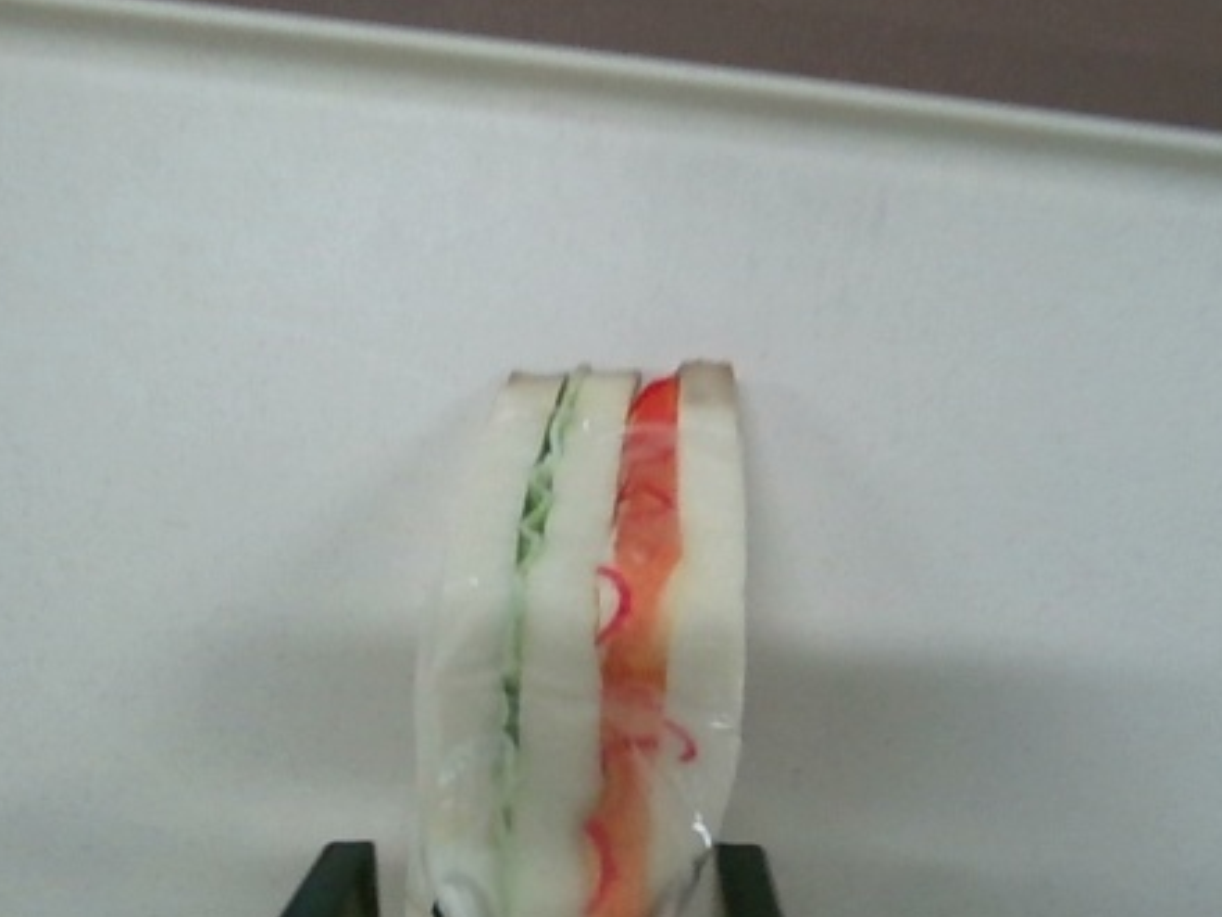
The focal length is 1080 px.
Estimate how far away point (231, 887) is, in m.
0.219
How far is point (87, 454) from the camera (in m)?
0.212
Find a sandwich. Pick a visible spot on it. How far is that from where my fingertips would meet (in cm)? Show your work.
Where the fingertips would meet: at (549, 893), depth ≈ 16.3 cm
Sandwich: at (584, 701), depth ≈ 15.8 cm
Forward = object depth - fingertip depth = 15.8 - 16.3 = -0.5 cm
Right of the fingertips ≈ 0.6 cm
Down from the fingertips ≈ -3.0 cm
Distance = √(forward² + right² + down²) = √((-0.5)² + 0.6² + (-3.0)²) = 3.1 cm
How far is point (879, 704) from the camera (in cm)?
22.4
